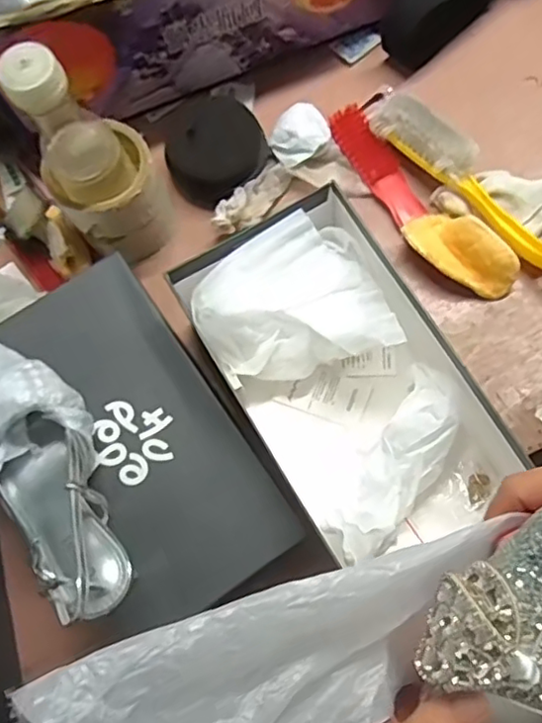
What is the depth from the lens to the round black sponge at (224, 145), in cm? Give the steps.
Edge pixels: (171, 180), (255, 116)
Actual span parallel to the image plane ≈ 9.9 cm
Span in the image = √((255 - 171)² + (180 - 116)²) = 106 px
Focal length ≈ 620 px
Depth = focal length × actual span / span in the image = 620 × 9.9 / 106 = 57.9 cm
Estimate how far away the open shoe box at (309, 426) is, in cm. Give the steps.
Edge pixels: (259, 225), (454, 529)
Actual span parallel to the image plane ≈ 29.3 cm
Span in the image = √((454 - 259)² + (529 - 225)²) = 361 px
Depth = focal length × actual span / span in the image = 620 × 29.3 / 361 = 50.3 cm
